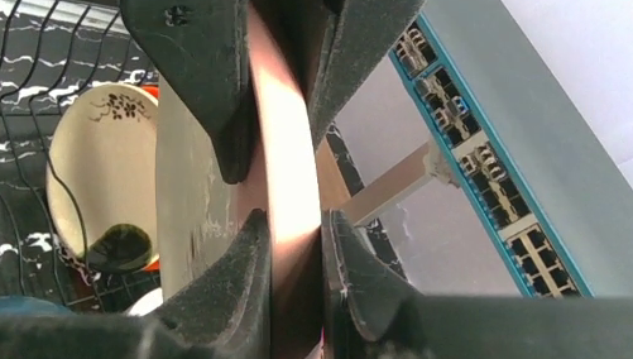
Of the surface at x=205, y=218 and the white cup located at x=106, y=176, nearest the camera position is the surface at x=205, y=218.
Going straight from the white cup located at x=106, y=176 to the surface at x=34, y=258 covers 8 cm.
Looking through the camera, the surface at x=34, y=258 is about 43 cm away.
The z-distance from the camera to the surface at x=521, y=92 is 49 cm.
